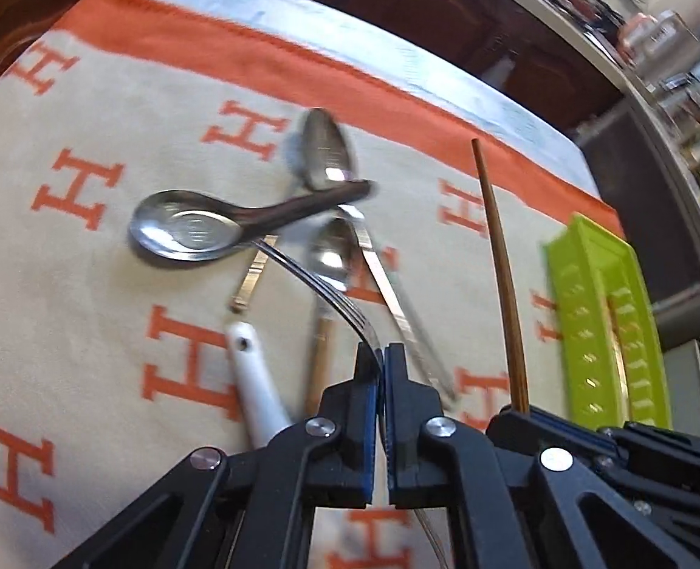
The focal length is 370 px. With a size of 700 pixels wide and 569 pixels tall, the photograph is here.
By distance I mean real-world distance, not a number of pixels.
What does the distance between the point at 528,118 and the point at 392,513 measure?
47.6 cm

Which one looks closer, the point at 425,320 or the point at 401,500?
the point at 401,500

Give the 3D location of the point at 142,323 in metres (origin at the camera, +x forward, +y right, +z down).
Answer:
(0.144, -0.090, 0.018)

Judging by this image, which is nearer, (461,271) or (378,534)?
(378,534)

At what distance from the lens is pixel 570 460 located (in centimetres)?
6.3

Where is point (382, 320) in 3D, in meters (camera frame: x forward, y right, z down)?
(0.196, 0.017, 0.019)

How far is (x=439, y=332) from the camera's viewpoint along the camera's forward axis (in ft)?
0.683

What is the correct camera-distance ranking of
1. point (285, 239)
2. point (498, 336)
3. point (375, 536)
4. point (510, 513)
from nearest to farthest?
point (510, 513) → point (375, 536) → point (285, 239) → point (498, 336)

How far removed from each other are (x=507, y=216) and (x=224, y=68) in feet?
0.811

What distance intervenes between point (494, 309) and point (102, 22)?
1.172 feet

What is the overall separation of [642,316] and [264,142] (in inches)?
14.29

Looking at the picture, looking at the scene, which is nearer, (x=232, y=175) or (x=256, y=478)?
(x=256, y=478)

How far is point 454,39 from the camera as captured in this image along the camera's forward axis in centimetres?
69.5

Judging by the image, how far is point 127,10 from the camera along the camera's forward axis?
19.5cm

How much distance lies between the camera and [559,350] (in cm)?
25.1

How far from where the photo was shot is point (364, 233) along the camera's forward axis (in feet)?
0.678

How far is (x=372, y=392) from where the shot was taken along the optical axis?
0.313ft

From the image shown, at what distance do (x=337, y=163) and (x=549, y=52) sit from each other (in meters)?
0.827

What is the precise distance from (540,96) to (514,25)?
0.230 meters

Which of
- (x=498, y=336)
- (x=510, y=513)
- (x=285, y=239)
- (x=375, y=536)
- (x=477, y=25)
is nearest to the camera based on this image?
(x=510, y=513)

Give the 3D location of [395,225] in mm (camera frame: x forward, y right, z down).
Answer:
(226, 28, -36)

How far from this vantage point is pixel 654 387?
251mm

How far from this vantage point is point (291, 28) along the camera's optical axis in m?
0.280
